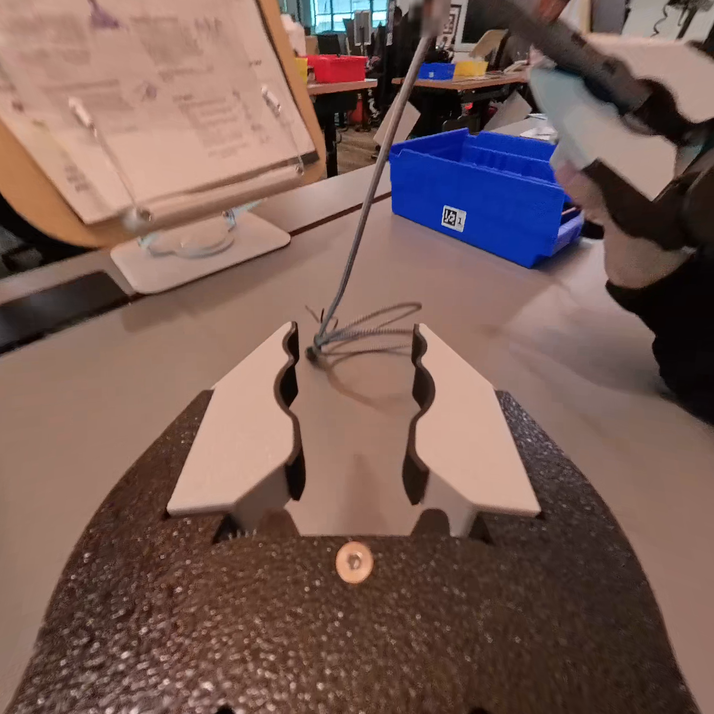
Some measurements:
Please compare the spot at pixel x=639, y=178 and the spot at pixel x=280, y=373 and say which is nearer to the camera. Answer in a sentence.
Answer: The spot at pixel x=280, y=373 is closest.
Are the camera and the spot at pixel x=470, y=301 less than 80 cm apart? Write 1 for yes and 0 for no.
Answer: 1
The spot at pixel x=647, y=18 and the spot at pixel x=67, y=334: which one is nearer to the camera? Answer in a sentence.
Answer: The closer one is the spot at pixel x=67, y=334.
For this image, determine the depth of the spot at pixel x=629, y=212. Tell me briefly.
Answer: 17.3 cm from the camera.
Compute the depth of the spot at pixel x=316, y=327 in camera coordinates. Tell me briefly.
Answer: About 32.7 cm.
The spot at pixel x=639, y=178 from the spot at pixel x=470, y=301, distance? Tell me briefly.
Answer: About 19.5 cm apart.
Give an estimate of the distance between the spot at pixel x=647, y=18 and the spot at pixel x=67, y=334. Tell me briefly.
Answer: Somewhere around 597.2 cm.
